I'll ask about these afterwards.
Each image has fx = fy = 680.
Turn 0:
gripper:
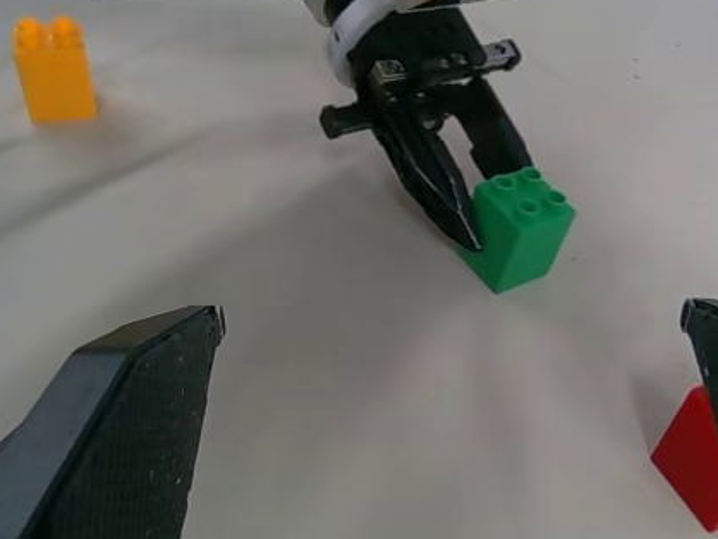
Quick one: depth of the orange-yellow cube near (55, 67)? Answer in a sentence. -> It's 32.7 cm away.
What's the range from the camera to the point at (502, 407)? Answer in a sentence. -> It's roughly 23.8 cm from the lens.
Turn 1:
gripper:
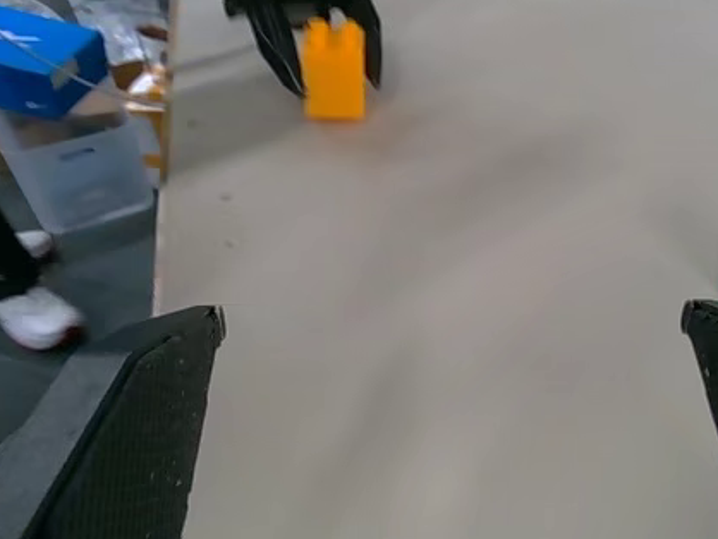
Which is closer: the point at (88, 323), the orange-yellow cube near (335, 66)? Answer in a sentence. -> The orange-yellow cube near (335, 66) is the nearer one.
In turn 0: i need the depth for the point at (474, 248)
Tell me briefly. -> Maybe 27.9 cm.
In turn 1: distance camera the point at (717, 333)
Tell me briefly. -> Estimated at 8.9 cm.
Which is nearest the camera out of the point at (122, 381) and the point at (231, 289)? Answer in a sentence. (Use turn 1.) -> The point at (122, 381) is the nearer one.
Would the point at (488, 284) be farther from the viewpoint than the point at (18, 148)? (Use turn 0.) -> nope
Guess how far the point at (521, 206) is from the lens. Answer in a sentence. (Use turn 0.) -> It's about 26.2 cm away.
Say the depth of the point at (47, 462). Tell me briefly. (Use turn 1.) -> 6.3 cm, roughly.
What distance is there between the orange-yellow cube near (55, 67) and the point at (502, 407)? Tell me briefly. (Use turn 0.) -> Around 25.3 cm.
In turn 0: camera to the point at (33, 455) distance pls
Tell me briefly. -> Around 6.4 cm.
